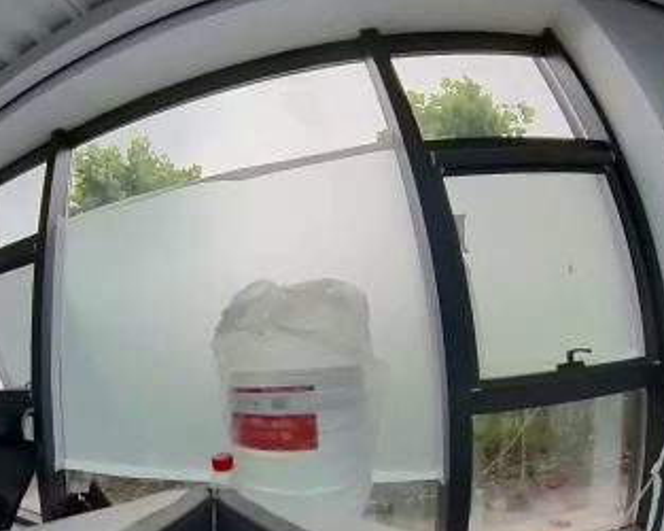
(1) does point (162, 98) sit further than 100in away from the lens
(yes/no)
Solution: no
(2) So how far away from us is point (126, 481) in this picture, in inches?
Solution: 36.4in.
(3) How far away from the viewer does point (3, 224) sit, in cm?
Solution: I'd estimate 130.0cm.
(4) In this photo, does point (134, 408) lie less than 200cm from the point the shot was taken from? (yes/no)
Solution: yes
